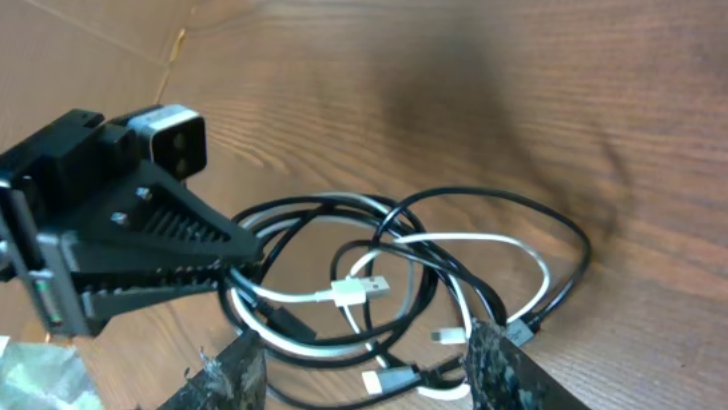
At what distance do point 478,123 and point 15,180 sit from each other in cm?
30.1

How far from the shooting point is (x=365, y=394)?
1.168 ft

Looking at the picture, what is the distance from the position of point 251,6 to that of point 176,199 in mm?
576

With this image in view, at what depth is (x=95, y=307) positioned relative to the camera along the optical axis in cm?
19.1

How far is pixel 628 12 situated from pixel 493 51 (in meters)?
0.097

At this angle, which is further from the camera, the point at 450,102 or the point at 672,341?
the point at 450,102

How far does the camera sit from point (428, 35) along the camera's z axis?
0.414 m

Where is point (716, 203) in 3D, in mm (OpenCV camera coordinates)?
(192, -1, 238)

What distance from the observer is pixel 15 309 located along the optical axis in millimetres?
782

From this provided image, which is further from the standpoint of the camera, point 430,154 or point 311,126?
point 311,126

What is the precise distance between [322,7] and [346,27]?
71mm

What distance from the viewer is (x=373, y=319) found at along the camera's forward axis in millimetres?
369

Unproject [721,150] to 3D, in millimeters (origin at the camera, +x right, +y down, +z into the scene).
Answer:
(198, -30, 243)

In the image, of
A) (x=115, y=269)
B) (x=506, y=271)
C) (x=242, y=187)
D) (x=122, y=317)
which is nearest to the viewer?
(x=115, y=269)

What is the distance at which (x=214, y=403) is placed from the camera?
0.225ft

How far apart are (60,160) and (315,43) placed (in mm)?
411

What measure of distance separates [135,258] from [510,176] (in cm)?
25.2

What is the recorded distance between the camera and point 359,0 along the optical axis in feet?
1.641

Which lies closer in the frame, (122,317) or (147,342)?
(147,342)

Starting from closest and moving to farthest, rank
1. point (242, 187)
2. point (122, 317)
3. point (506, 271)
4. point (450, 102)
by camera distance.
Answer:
1. point (506, 271)
2. point (450, 102)
3. point (242, 187)
4. point (122, 317)

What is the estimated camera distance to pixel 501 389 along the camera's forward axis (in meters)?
0.077

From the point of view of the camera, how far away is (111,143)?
7.78 inches

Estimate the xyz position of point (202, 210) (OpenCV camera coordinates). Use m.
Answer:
(-0.079, 0.003, 0.209)
